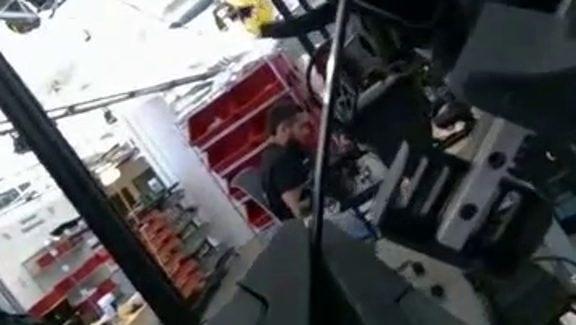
Prompt: I'm checking: the spot at (96, 106) further than 960 cm from the camera?
Response: no

Prompt: Camera-wise, the spot at (98, 52) or the spot at (314, 255), which is closer?
Response: spot at (314, 255)

Prompt: What's the distance from my viewpoint to the spot at (124, 84) in centimetres? Just the number.
Response: 489

Prompt: Tell me the distance from the viewpoint to the spot at (92, 56). Report lengths in centimetres. Just the number.
Response: 476

Prompt: How far does the spot at (101, 101) lie from the point of view of this shot in centimetres? Just the number.
Response: 476

Prompt: How far into the scene is the spot at (213, 263), counting from the camera in centimetres? Just the number.
Response: 528

Prompt: How far does the spot at (124, 84) sit from the spot at (98, 52) in centimetres? Just the number.
Response: 38

